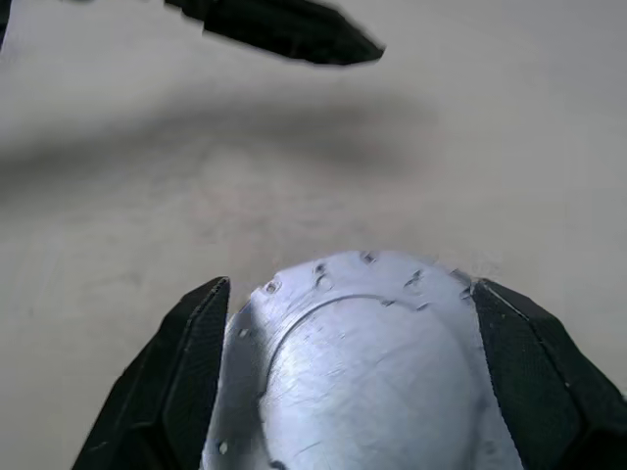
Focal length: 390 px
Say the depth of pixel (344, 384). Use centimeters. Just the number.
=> 9.1
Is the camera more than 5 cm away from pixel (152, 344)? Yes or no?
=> Yes
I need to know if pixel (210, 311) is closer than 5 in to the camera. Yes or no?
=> Yes
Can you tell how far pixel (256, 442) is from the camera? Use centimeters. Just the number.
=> 9.0
